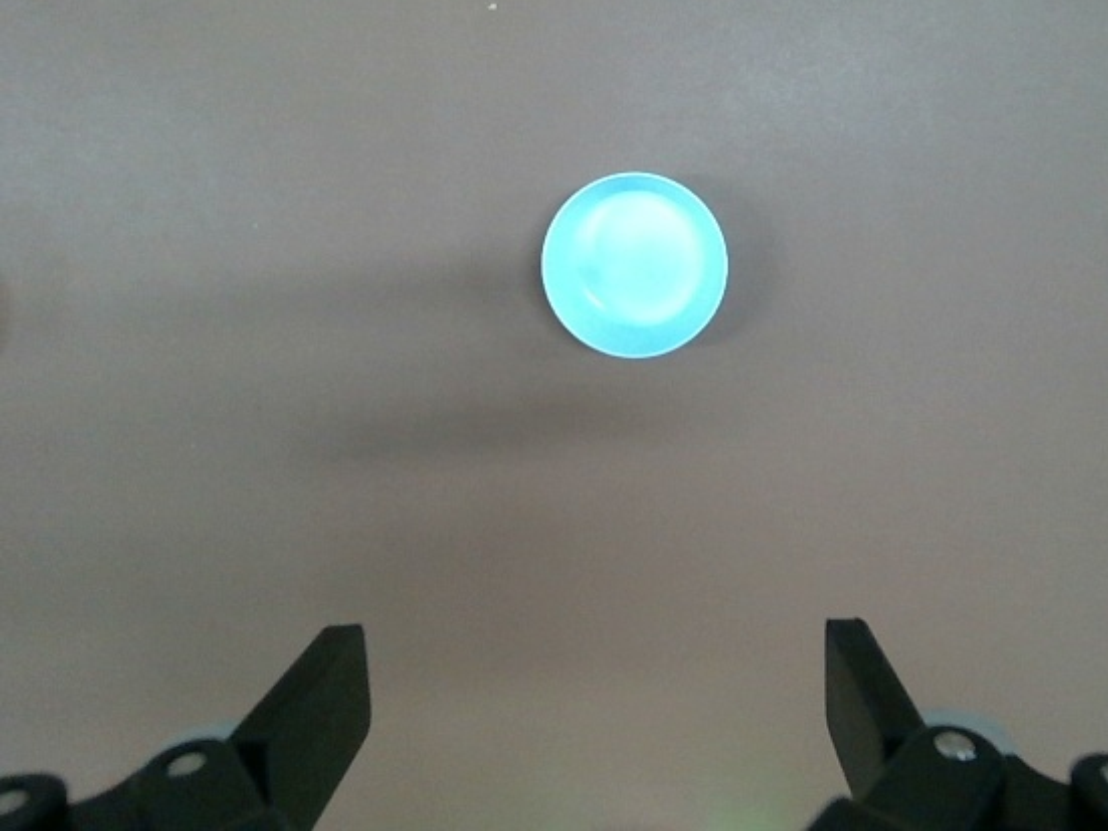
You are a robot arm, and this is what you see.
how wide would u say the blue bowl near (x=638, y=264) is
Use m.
I'd say 0.125m.
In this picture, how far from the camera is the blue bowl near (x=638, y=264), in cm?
It's roughly 54.4cm from the lens.
